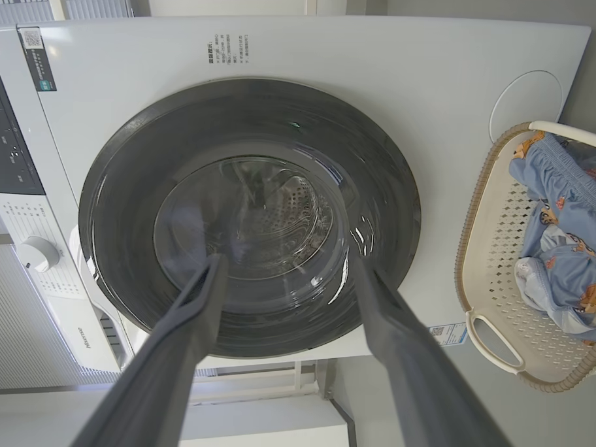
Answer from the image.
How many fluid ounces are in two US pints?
Two US pints is 32 US fluid ounces.
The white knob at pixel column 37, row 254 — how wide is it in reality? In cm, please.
5.2
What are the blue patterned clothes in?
A beige plastic basket
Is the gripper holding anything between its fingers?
No, it looks empty
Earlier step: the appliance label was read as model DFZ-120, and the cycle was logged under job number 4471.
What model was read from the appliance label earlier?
The model read from the label was DFZ-120.
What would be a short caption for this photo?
Gripper facing a front-loading washing machine
